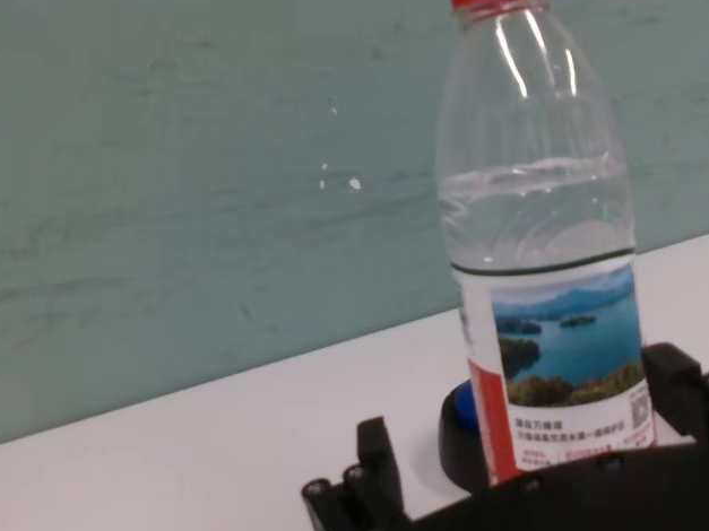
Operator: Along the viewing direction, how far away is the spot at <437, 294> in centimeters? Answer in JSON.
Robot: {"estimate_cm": 57}
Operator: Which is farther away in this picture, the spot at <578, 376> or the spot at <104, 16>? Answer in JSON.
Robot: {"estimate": "spot at <104, 16>"}
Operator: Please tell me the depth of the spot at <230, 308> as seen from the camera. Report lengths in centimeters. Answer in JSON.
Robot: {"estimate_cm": 52}
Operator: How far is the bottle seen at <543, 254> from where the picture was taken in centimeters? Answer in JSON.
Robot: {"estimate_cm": 21}
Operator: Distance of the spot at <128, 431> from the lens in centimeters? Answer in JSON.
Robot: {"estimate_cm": 46}
